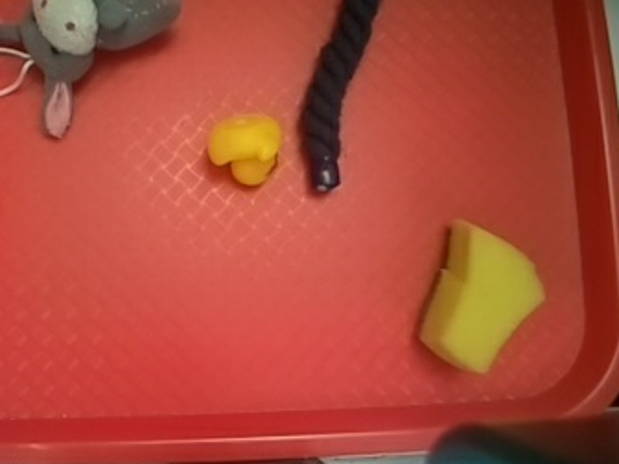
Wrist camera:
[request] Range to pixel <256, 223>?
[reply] 0.287 m
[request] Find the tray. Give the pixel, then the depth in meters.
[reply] <192, 374>, 0.272 m
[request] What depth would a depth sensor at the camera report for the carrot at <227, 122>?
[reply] carrot not found
